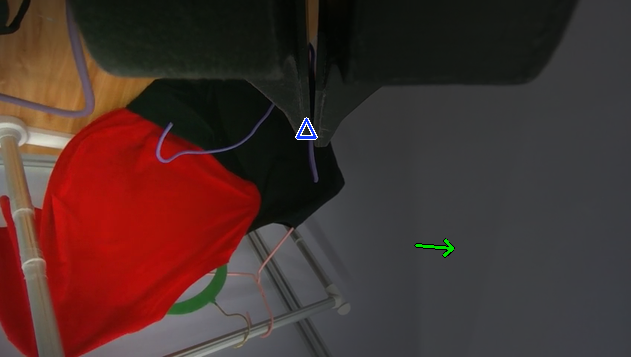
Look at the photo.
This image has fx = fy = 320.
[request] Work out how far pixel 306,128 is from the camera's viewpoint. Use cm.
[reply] roughly 12.3 cm
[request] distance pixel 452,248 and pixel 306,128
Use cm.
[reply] roughly 56.5 cm
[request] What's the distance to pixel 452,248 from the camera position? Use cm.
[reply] roughly 59.6 cm
